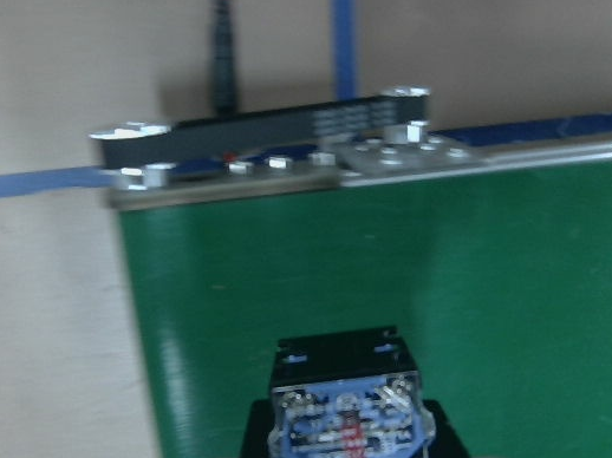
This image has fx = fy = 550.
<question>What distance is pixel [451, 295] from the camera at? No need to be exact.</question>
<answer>approximately 20 centimeters</answer>
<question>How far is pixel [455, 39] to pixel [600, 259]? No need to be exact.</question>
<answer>approximately 11 centimeters</answer>
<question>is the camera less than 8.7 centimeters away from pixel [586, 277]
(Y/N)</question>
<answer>N</answer>
